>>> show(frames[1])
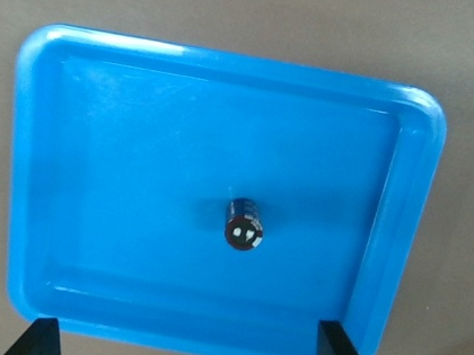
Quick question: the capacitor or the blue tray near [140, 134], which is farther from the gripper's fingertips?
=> blue tray
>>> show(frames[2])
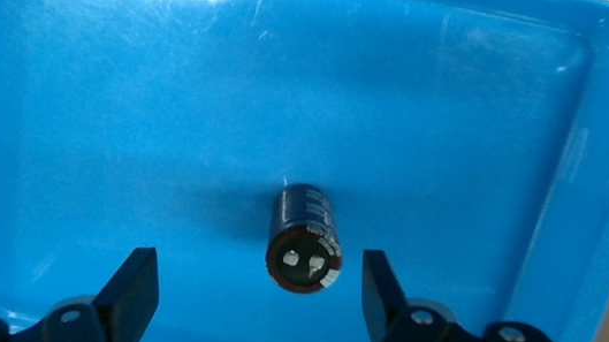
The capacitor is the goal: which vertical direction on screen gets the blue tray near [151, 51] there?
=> down
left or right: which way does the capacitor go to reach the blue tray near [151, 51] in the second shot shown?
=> left
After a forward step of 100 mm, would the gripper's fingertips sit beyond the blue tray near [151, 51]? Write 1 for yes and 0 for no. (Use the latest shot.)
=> 1
